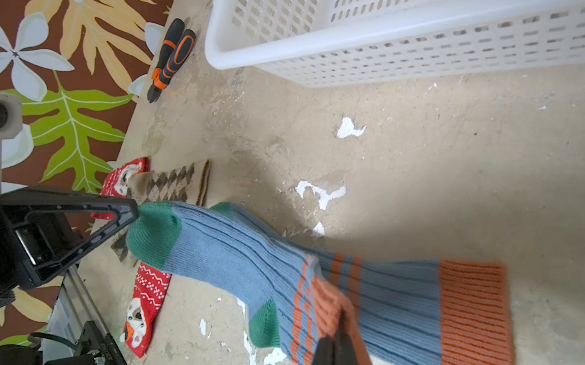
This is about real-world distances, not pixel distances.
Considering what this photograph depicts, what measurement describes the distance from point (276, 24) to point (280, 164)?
0.439ft

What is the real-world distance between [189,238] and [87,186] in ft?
1.805

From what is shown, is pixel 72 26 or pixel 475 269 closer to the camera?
pixel 475 269

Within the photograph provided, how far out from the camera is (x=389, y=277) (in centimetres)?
20.1

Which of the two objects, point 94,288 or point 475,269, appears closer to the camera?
point 475,269

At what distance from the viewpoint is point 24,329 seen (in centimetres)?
65.1

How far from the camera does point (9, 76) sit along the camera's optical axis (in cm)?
57.1

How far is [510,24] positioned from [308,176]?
0.644 feet

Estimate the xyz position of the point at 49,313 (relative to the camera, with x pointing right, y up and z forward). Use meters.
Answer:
(-0.526, -0.272, 0.674)

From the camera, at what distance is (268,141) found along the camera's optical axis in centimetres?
34.4

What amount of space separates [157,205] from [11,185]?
1.727ft

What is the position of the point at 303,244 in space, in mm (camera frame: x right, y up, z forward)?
(12, -58, 271)

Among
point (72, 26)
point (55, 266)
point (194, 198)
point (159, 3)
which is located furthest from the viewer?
point (159, 3)

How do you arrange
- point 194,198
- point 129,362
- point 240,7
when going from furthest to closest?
point 129,362
point 194,198
point 240,7

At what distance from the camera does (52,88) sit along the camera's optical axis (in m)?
0.611

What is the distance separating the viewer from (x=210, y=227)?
0.250 m

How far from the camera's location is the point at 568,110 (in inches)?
6.23

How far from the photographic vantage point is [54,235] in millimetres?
246

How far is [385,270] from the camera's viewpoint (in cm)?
20.4

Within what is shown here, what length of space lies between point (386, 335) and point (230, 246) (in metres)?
0.142

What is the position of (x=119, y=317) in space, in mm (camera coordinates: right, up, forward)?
(-275, -206, 481)

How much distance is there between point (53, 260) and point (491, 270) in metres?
0.319

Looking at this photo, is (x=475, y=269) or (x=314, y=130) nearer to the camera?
(x=475, y=269)
